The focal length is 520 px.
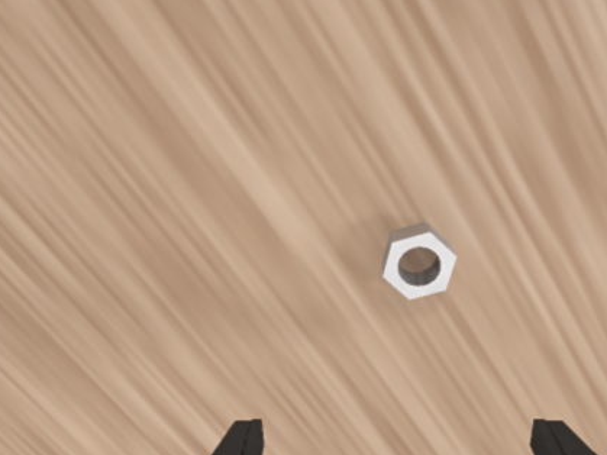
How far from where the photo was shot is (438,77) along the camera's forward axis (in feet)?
0.39

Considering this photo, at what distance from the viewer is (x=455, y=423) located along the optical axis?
0.15m

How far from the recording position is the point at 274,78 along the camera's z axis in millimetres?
124

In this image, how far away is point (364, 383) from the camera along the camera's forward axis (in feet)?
0.49

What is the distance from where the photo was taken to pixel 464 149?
125 millimetres

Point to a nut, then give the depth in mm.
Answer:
[422,278], 132 mm

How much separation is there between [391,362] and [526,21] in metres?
0.09

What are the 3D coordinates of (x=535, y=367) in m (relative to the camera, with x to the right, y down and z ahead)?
(0.066, 0.039, 0.142)

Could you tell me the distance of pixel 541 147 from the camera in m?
0.12

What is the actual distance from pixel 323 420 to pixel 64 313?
8.2 centimetres

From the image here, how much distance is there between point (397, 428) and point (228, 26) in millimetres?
120

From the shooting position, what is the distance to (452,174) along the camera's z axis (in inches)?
4.99

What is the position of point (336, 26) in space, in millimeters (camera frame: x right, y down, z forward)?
(8, -44, 119)

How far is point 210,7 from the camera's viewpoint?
0.12 m
